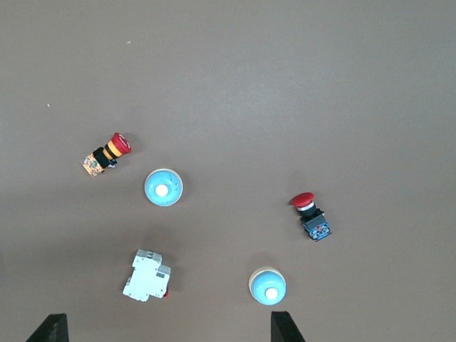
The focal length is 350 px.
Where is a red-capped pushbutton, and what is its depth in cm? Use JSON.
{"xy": [303, 200], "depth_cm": 56.4}
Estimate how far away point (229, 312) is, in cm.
62.8
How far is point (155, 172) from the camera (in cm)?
55.8
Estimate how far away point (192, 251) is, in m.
0.609
